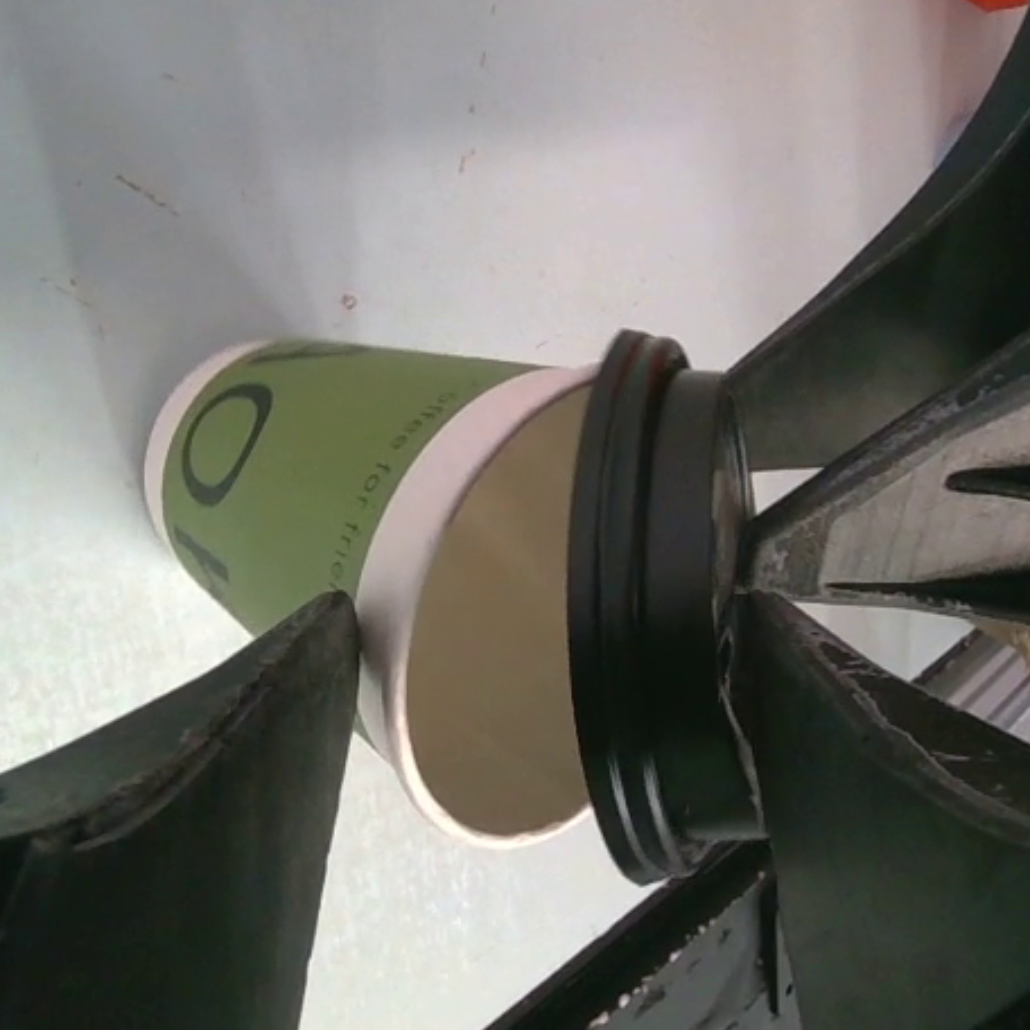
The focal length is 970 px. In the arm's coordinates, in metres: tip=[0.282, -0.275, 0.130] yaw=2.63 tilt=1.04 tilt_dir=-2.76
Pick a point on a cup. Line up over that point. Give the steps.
Cup: at (358, 466)
Where the gripper would land: (548, 614)
Offset right in the image ≈ -0.011 m
Offset up in the image ≈ 0.021 m
Image right, in the arm's axes = (cos(yaw), sin(yaw)) = (cos(2.63), sin(2.63)) = (-0.872, 0.490)
Image up, in the arm's axes = (-sin(yaw), cos(yaw)) = (-0.490, -0.872)
Move = offset right · image right + offset up · image up = -0.011 · (-0.872, 0.490) + 0.021 · (-0.490, -0.872) = (-0.001, -0.024) m
New position = tip + move = (0.282, -0.275) + (-0.001, -0.024) = (0.281, -0.299) m
Distance to move = √((-0.001)² + (-0.024)²) = 0.024 m
Lined up to begin with (within 0.02 m)? 0.024 ≥ 0.02, so no
